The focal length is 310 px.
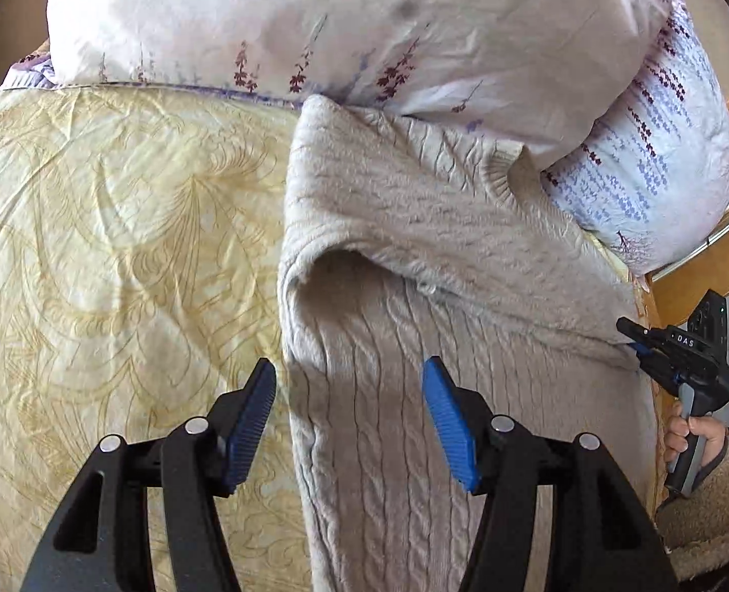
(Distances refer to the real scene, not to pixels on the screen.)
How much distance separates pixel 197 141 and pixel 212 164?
0.091ft

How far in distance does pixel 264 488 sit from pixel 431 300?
14.2cm

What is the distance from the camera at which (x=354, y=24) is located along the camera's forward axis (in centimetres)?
14.5

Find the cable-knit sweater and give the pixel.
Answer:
(428, 260)

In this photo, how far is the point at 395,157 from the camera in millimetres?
223

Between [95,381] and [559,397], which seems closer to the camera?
[95,381]

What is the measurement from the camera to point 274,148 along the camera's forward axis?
200 millimetres

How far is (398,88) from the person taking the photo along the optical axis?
208 millimetres

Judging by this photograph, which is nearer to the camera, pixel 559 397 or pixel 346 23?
pixel 346 23

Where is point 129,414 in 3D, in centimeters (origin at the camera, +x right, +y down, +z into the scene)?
(-10.0, 5.2, 9.9)

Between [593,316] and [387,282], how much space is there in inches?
9.74

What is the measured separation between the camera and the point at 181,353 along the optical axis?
0.123 m

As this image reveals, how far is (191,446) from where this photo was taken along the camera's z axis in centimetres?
6.4

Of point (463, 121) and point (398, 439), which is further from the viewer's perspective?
point (463, 121)

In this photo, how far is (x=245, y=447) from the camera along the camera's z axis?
75 mm

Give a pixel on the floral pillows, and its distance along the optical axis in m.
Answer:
[352,20], 0.141 m

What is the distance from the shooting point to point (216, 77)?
0.567 feet

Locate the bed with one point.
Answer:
(97,220)

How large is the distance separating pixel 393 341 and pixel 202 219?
0.125m

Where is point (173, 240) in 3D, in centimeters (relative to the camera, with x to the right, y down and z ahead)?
(-10.0, -2.9, 14.1)
